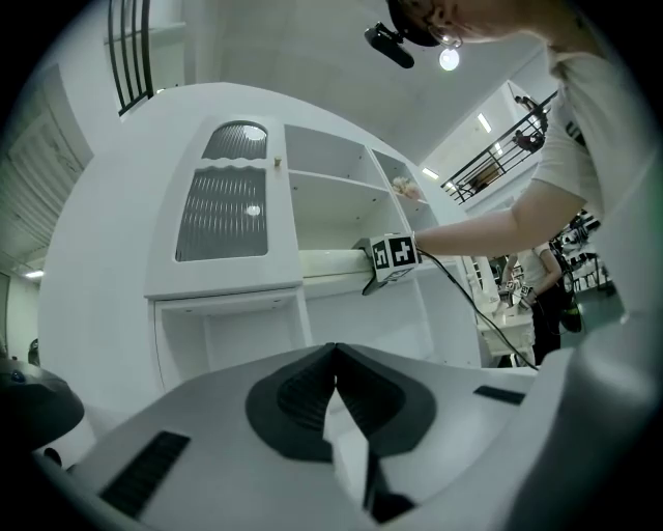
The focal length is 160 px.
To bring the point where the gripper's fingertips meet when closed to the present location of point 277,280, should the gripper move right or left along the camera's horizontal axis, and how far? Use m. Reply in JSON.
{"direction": "left", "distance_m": 0.107}

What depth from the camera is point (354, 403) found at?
0.083 meters

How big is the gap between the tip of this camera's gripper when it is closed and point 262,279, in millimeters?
202

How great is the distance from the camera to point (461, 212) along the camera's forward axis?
5.512 feet

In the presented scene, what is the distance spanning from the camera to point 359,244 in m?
0.406

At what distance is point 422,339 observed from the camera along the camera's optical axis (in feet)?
2.210

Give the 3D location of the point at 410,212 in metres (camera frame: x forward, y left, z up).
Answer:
(0.687, -0.381, 0.259)

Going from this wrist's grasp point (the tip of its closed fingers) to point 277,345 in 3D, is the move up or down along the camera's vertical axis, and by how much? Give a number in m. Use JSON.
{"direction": "down", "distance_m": 0.192}

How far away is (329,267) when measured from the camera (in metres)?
0.335

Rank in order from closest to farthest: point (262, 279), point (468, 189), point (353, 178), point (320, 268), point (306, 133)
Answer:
point (262, 279) < point (320, 268) < point (306, 133) < point (353, 178) < point (468, 189)

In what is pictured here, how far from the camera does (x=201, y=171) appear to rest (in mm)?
277

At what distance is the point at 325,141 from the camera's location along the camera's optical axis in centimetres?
57.5

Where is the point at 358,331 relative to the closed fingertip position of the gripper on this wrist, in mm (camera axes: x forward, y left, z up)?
(452, -95, -196)

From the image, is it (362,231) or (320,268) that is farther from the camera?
(362,231)

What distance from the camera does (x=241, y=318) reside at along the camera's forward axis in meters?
0.420

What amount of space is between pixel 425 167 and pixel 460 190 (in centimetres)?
158.3

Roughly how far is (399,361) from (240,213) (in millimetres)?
349

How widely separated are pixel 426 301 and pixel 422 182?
4.269ft

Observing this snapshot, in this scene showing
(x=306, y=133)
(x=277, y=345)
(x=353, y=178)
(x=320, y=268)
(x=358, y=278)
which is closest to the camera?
(x=320, y=268)

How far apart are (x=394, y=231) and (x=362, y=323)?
367 millimetres

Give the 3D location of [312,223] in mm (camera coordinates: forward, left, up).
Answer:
(628, 80, 174)

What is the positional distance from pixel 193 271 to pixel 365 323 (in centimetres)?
56.3

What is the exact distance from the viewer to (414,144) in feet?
12.429

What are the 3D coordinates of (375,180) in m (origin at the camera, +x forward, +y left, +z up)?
(0.598, -0.184, 0.356)

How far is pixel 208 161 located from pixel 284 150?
8.32 inches

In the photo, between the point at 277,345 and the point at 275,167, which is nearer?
the point at 275,167
